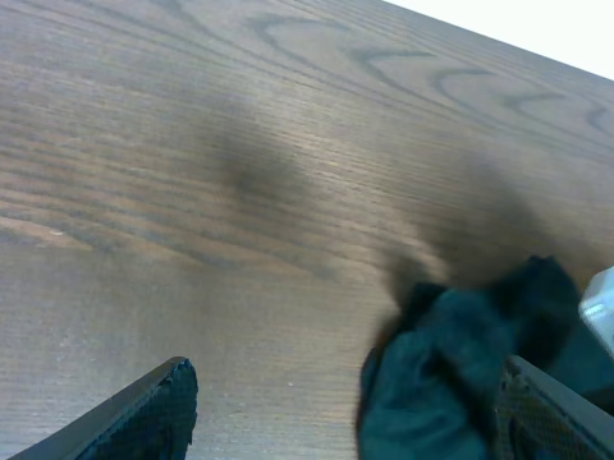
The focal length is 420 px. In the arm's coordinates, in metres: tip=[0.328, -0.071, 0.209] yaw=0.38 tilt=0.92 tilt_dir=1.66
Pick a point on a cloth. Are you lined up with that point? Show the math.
Cloth: at (430, 378)
Spot straight below the gripper: (222, 399)
Offset right in the picture ~ 0.161 m
Offset up in the picture ~ 0.018 m
Picture right, in the arm's axes = (cos(yaw), sin(yaw)) = (cos(0.38), sin(0.38)) = (0.929, 0.371)
Picture up, in the arm's axes = (-sin(yaw), cos(yaw)) = (-0.371, 0.929)
Move = offset right * picture right + offset up * picture up = 0.161 * (0.929, 0.371) + 0.018 * (-0.371, 0.929) = (0.143, 0.076) m
Target = tip + move = (0.328, -0.071) + (0.143, 0.076) = (0.471, 0.005) m
Length of the move = sqrt(0.143**2 + 0.076**2) = 0.162 m
Lined up (within 0.02 m)? 0.162 >= 0.02, so no
